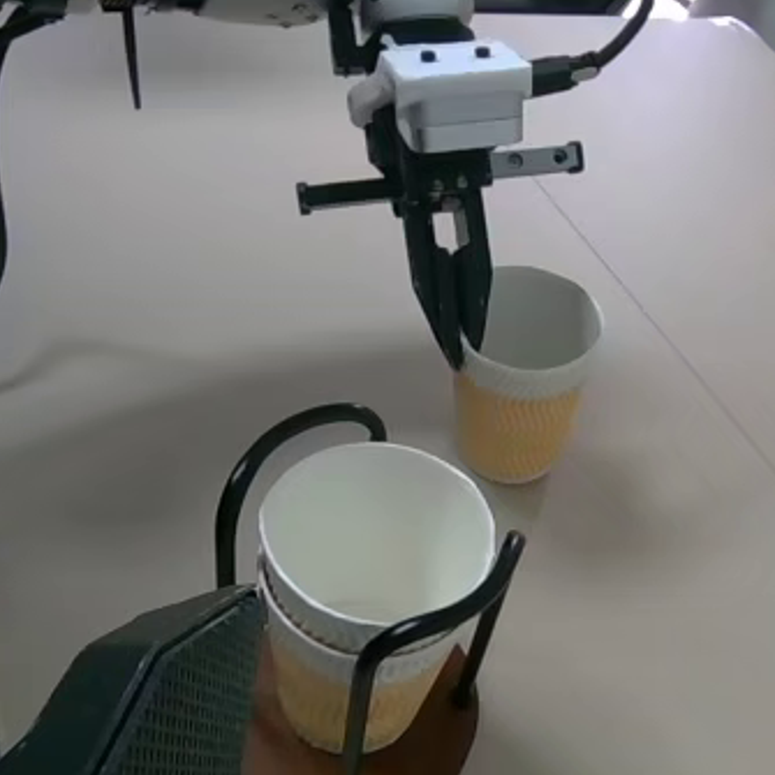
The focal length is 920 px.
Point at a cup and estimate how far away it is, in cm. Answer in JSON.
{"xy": [519, 387], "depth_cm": 40.9}
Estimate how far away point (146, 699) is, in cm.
7.2
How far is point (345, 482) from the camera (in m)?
0.291
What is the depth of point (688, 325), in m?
0.581
